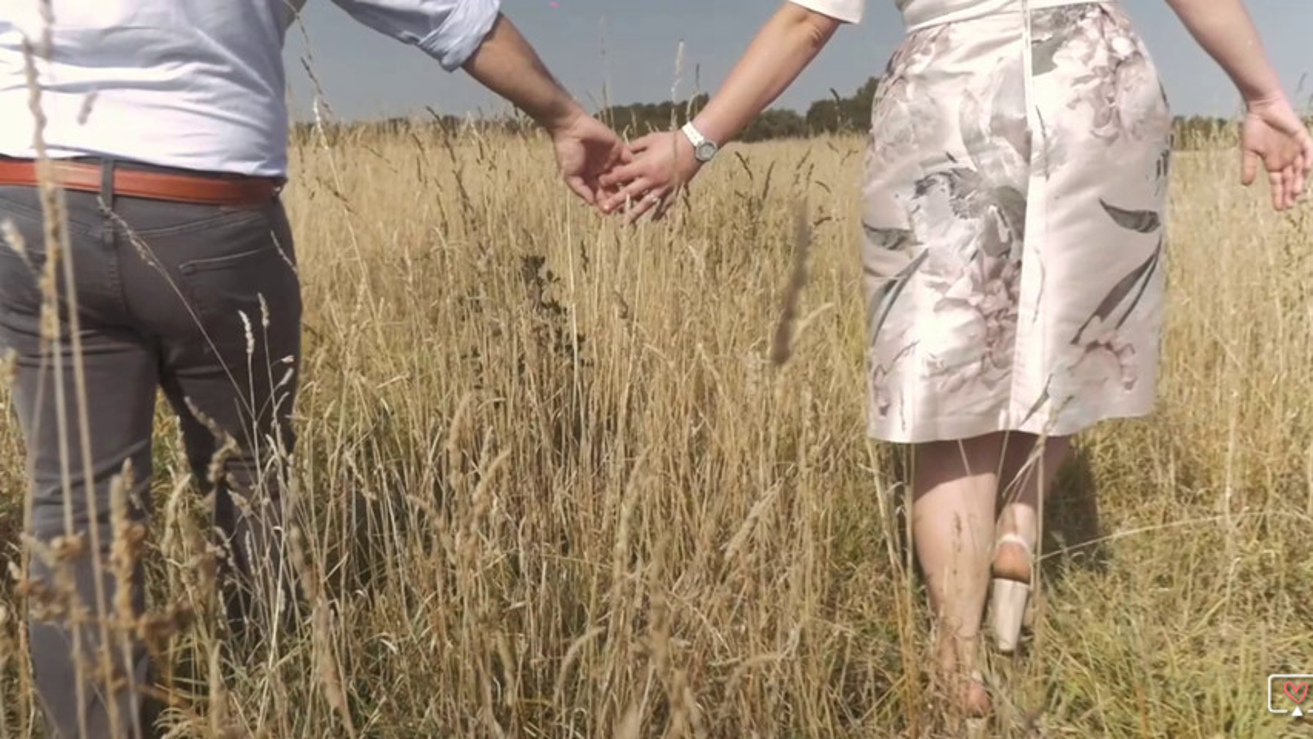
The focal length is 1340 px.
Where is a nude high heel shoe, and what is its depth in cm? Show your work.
Position in the image: (1008, 599)
Edges: (1004, 653), (1015, 535)
Size in the image = √((1015 − 1004)² + (653 − 535)²) = 119 px
Physical size ≈ 18.0 cm
Distance = focal length × physical size / size in the image = 1340 × 18.0 / 119 = 202.7 cm
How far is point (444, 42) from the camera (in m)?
1.862
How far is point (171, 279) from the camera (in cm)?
167.3
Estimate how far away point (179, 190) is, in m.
1.650
